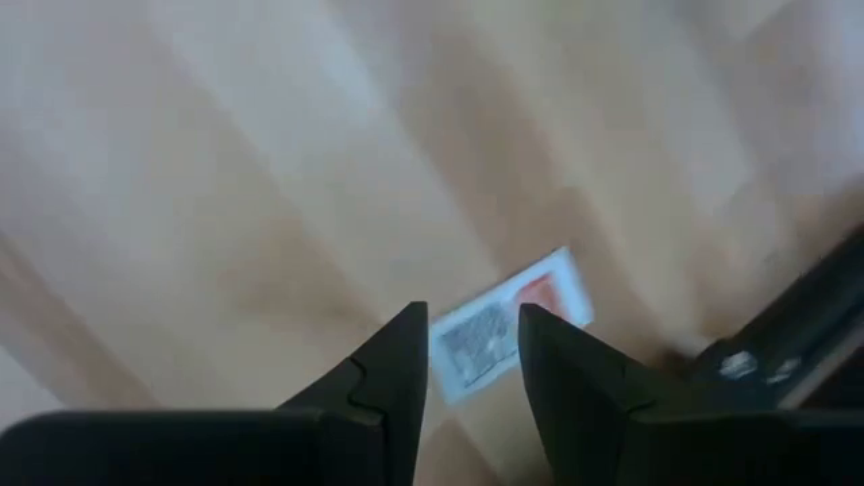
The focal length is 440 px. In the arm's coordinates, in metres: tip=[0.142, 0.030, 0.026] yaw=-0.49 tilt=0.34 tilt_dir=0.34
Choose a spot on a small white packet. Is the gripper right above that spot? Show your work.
Small white packet: at (473, 335)
Where the gripper would land: (429, 278)
Error right in the image: about 0.016 m
Error up in the image: about -0.021 m
Image right, in the arm's axes = (cos(yaw), sin(yaw)) = (cos(-0.49), sin(-0.49)) = (0.882, -0.471)
Image up, in the arm's axes = (-sin(yaw), cos(yaw)) = (0.471, 0.882)
Move = error right * image right + error up * image up = 0.016 * (0.882, -0.471) + (-0.021) * (0.471, 0.882) = (0.004, -0.026) m
New position = tip + move = (0.142, 0.030) + (0.004, -0.026) = (0.146, 0.004) m
Length of the move = sqrt(0.004^2 + (-0.026)^2) = 0.026 m
Lined up (within 0.02 m)? 0.026 >= 0.02, so no
